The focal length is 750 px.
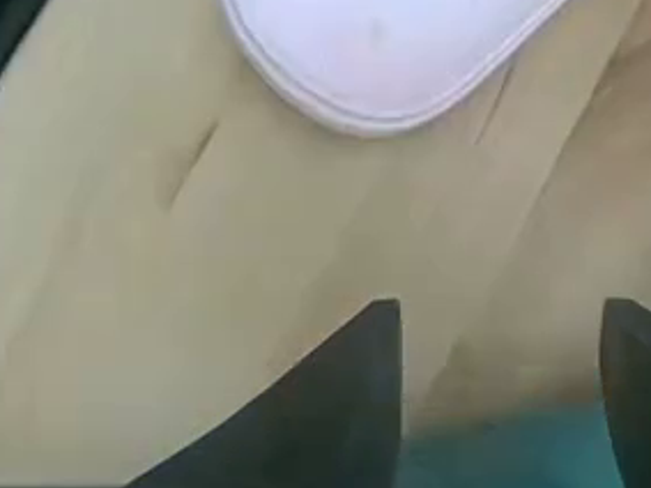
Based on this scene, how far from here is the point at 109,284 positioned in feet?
0.736

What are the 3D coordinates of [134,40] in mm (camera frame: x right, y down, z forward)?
(-53, -58, 219)

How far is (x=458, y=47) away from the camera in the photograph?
0.215 metres

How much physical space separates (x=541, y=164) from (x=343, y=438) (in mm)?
176

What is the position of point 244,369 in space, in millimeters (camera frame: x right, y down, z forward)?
(-22, 36, 227)

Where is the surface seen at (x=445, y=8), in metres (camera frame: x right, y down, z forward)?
(0.035, -0.070, 0.214)

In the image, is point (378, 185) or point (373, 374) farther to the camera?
point (378, 185)

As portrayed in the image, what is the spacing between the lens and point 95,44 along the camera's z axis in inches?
8.62

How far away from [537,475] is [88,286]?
0.445 feet

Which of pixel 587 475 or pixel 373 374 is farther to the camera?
pixel 587 475

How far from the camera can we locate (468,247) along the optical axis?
0.741 feet

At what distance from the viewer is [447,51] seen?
0.215 meters

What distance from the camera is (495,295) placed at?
0.227 meters

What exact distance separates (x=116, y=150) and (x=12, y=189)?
29 mm

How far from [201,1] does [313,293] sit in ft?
0.298

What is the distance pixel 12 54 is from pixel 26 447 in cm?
11.0

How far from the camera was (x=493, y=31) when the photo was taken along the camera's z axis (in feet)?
0.705

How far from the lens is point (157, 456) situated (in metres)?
0.228

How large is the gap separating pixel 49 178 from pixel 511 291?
0.453ft

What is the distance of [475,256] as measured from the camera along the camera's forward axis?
22.6 centimetres
